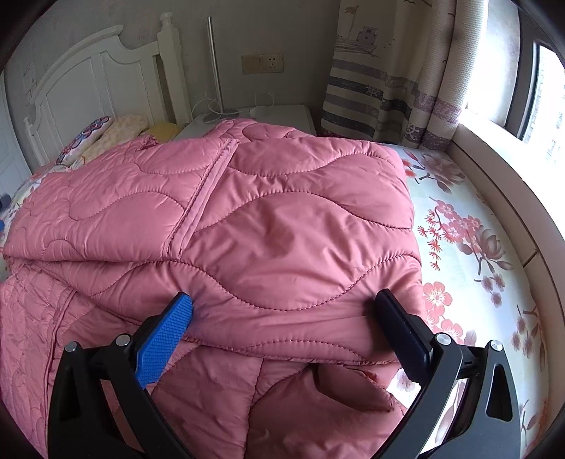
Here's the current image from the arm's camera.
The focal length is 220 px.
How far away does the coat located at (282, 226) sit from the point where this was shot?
0.12 m

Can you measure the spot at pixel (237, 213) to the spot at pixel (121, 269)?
0.09 m

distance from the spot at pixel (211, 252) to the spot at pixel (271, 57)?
0.92 m

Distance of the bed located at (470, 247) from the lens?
0.16 m

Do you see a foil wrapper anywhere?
No

